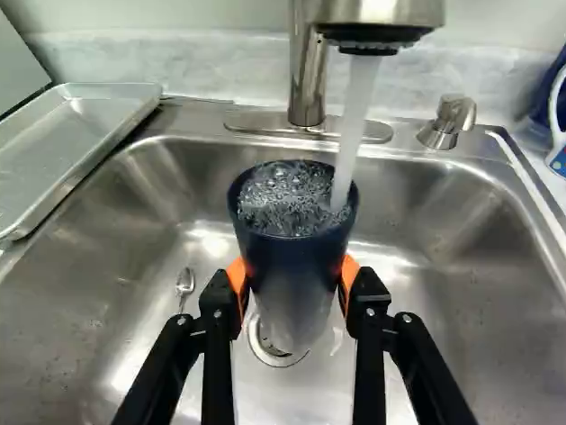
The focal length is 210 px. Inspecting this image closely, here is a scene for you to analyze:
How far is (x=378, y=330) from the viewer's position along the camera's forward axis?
0.109 m

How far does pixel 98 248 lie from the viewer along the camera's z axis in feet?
1.003

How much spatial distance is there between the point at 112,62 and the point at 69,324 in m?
0.435

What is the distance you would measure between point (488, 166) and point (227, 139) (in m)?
0.368

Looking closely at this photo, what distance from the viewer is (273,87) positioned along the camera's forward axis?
37.8 centimetres

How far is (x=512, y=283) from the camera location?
0.720 feet

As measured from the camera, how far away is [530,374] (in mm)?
178

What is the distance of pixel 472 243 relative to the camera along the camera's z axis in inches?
11.08

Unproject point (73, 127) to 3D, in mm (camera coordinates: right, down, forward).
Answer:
(-354, -143, 372)

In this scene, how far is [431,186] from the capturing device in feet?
0.980

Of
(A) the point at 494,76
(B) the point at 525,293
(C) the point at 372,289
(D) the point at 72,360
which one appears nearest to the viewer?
(C) the point at 372,289

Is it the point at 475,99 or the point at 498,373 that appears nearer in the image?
the point at 498,373

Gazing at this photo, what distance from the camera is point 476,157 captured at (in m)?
0.284

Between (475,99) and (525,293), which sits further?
(475,99)

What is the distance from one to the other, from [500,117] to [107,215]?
626 mm

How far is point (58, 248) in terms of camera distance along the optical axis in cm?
25.8

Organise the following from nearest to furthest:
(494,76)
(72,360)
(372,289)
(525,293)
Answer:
(372,289) < (525,293) < (72,360) < (494,76)

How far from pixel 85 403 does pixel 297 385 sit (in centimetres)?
29.2

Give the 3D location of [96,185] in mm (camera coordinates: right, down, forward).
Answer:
(-245, -34, 290)

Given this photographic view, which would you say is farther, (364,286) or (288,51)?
(288,51)

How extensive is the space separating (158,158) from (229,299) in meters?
0.318

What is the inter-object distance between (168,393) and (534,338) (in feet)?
1.024

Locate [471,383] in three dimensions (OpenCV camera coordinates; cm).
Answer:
(23.7, 21.6, 24.4)
